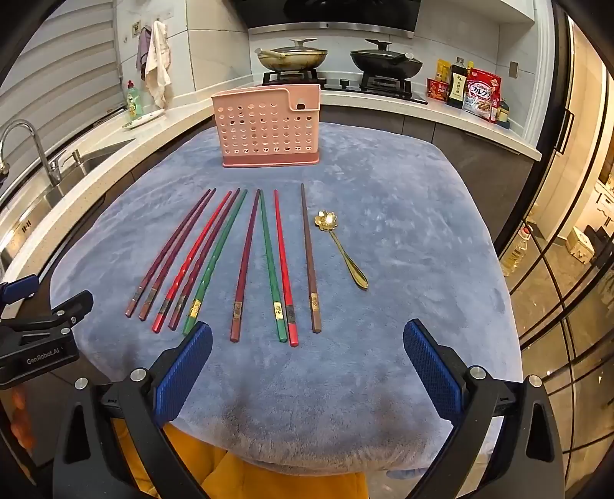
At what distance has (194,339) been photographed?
0.303ft

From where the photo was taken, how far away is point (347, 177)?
0.379 meters

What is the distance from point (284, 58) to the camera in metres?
0.716

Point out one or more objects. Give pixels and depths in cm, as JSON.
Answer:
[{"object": "pink holder", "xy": [269, 127], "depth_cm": 35.3}, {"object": "gold spoon", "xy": [342, 250], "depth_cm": 27.2}]

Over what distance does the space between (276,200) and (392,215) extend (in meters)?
0.164

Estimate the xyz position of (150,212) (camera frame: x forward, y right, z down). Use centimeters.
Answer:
(32.9, -26.4, -7.7)

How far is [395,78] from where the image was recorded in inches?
29.64

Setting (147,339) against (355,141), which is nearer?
(147,339)

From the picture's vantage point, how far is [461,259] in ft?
0.855

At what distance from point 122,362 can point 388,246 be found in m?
0.329

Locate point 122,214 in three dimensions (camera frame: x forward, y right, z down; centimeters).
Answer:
(33.0, -33.8, -8.0)

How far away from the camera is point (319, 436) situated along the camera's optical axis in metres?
0.144

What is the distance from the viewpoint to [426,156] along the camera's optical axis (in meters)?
0.463

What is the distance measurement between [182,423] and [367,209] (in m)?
0.331

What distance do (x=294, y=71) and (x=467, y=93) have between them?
0.810 meters

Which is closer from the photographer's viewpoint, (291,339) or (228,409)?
(228,409)

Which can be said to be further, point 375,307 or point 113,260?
point 113,260

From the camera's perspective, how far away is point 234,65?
2.940 feet
